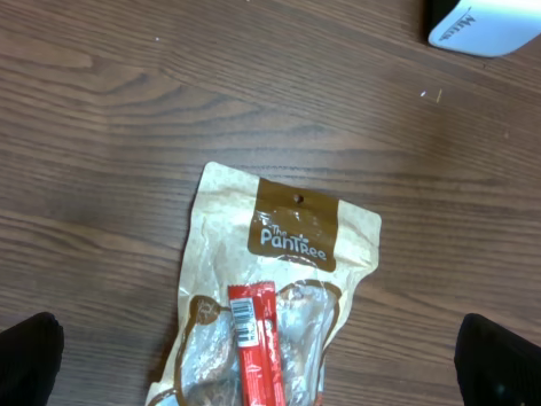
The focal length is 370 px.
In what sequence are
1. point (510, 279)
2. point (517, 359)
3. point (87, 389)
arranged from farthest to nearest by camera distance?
point (510, 279)
point (87, 389)
point (517, 359)

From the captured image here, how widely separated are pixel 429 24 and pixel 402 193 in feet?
0.51

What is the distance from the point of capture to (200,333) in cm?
26.4

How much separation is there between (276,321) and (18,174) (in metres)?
0.21

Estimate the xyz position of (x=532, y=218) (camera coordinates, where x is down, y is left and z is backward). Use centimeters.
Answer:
(1.5, -25.3, -36.8)

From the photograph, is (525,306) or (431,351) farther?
(525,306)

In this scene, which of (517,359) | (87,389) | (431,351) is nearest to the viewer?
(517,359)

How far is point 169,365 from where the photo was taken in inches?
10.09

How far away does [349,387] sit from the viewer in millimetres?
312

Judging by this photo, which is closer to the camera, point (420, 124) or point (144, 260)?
point (144, 260)

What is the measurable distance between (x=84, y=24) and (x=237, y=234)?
0.623ft

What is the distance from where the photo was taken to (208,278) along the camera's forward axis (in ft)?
0.87

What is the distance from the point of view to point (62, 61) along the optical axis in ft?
0.85

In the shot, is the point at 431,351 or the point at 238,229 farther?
the point at 431,351

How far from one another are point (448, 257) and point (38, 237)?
33.6 centimetres

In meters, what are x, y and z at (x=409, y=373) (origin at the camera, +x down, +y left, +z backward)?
(0.149, -0.121, -0.328)

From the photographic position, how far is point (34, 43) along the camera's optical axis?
0.26m

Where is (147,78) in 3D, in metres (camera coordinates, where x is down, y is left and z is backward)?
(-0.093, 0.093, -0.275)

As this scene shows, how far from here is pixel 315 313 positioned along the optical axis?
28.1cm

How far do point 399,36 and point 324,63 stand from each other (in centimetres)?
7.9

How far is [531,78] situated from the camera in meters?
0.37

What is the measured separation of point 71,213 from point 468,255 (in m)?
0.34

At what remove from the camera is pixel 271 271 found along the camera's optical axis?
0.27m
